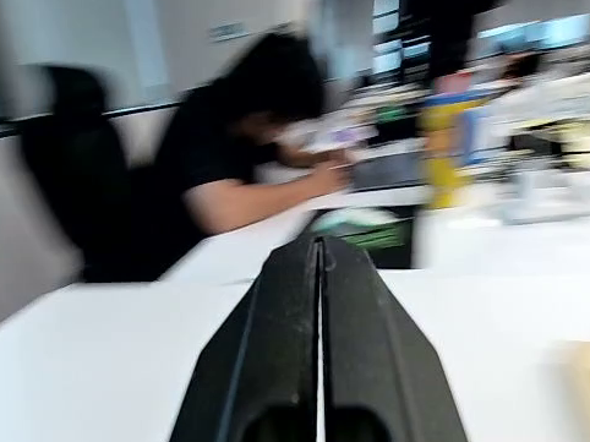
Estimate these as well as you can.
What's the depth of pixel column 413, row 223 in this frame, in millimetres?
643 millimetres

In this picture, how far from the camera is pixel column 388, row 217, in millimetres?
675 millimetres

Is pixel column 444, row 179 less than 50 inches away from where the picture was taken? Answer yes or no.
yes

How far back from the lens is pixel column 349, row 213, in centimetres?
71.0 centimetres

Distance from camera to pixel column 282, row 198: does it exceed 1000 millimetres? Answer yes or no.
no

